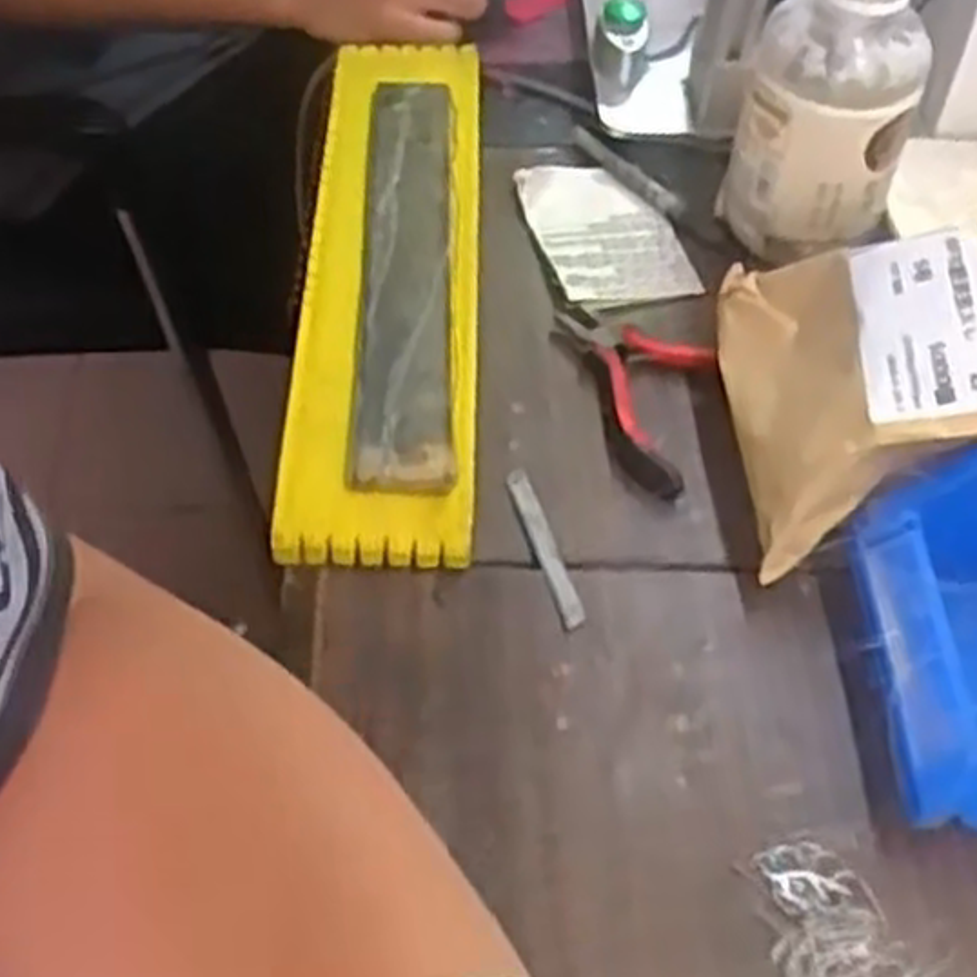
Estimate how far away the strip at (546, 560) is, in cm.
53.5
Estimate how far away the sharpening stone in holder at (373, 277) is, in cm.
64.5
